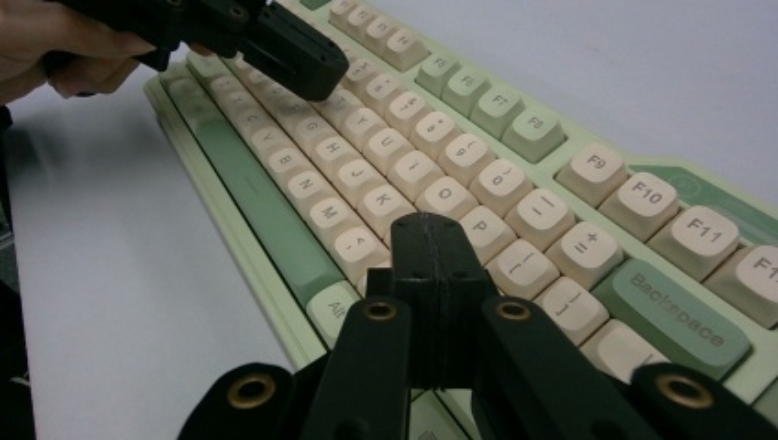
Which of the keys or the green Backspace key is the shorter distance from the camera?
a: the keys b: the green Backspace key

b

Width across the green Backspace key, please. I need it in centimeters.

1.7 centimeters

